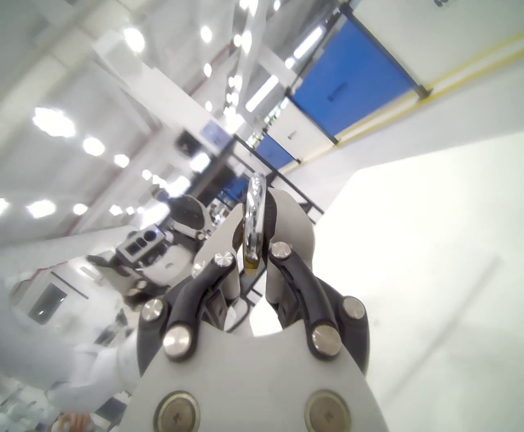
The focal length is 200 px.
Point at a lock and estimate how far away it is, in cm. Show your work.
Position in the image: (253, 235)
Edge pixels: (243, 222), (263, 223)
Apparent size = sqrt((263 - 243)^2 + (223 - 222)^2) = 20 px
Physical size: about 1.0 cm
Distance = focal length * physical size / apparent size = 200 * 1.0 / 20 = 10.0 cm
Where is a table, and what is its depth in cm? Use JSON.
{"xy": [409, 225], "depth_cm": 34.8}
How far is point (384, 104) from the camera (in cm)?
211.4
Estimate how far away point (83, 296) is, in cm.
437.7
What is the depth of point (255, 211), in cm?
10.3
